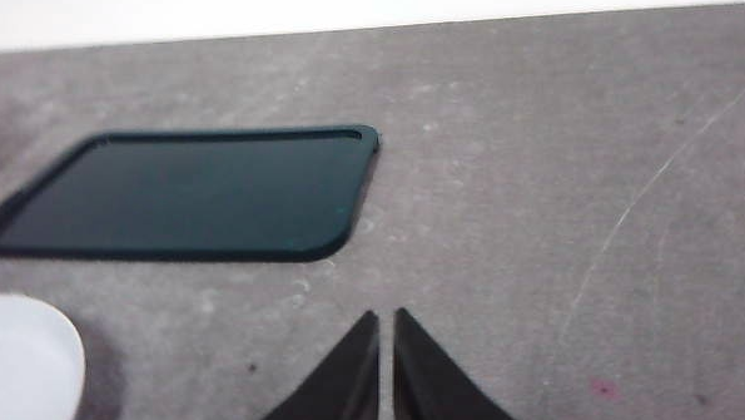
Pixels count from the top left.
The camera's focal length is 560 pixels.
If the flat black tray at <187, 194> were pushed directly toward the centre of the photo, which way would it move in the image, left or right?
Answer:
right
To centre the flat black tray at <187, 194> in the shot, which way should the camera pan, right or left?
Answer:
left
